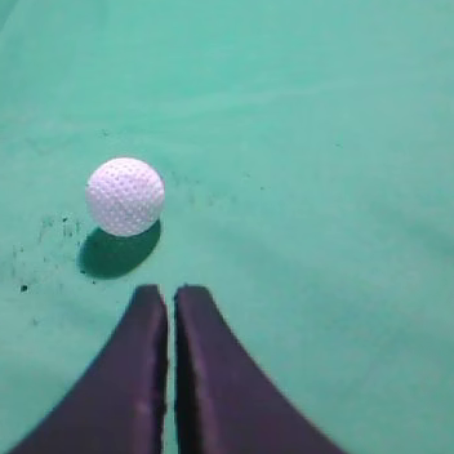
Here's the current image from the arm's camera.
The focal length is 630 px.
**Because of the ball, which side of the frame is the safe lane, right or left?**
right

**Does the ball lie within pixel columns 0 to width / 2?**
yes

